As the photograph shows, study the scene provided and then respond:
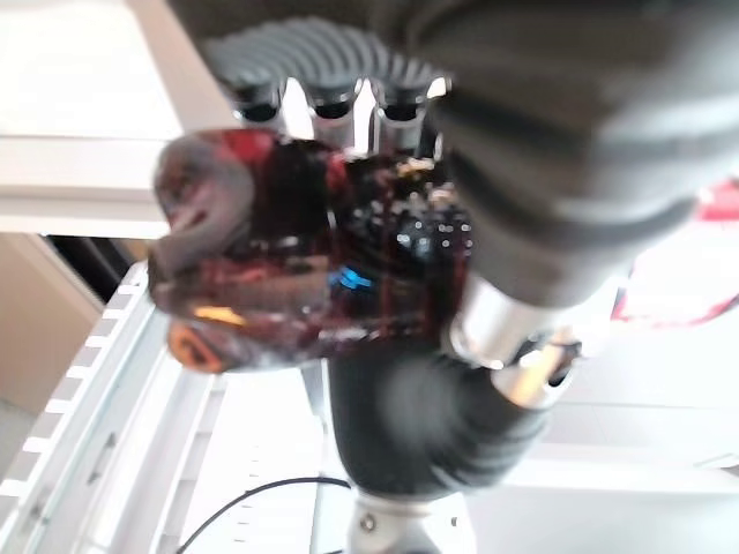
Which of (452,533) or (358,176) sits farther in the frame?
(452,533)

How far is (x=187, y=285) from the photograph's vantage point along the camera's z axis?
0.289 ft

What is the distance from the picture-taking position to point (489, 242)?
0.224 ft

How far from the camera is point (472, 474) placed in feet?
0.413

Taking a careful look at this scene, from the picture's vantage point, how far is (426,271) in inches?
3.86

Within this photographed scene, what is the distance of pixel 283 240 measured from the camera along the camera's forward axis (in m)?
0.093

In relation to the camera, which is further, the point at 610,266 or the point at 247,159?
the point at 247,159

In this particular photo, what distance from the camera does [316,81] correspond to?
77 millimetres

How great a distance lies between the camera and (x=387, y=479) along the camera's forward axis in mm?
136

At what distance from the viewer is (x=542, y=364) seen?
0.108m

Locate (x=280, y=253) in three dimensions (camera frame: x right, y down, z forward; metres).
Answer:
(-0.025, -0.011, 0.092)

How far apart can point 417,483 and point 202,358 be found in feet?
0.293

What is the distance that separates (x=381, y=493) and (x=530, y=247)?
0.382 ft

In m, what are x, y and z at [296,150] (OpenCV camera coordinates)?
(-0.022, -0.039, 0.097)

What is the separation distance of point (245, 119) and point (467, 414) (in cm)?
12.0

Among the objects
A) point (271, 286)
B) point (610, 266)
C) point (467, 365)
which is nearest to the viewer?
point (610, 266)
